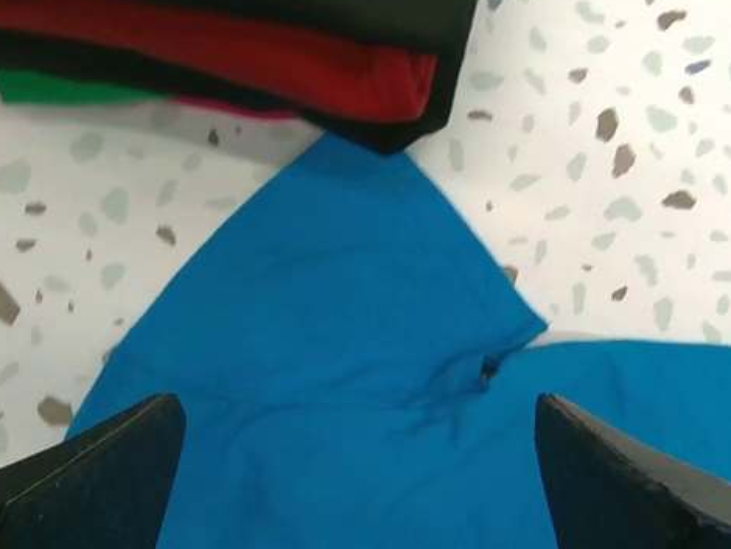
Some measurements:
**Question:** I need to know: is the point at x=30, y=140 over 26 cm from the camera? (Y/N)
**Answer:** Y

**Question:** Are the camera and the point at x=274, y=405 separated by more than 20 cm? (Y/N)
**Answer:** Y

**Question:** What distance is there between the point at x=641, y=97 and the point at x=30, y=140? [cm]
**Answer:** My estimate is 34.8 cm.

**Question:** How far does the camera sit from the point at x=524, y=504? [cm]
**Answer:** Roughly 31.2 cm from the viewpoint.

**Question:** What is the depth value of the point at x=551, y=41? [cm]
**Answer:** Somewhere near 36.0 cm.

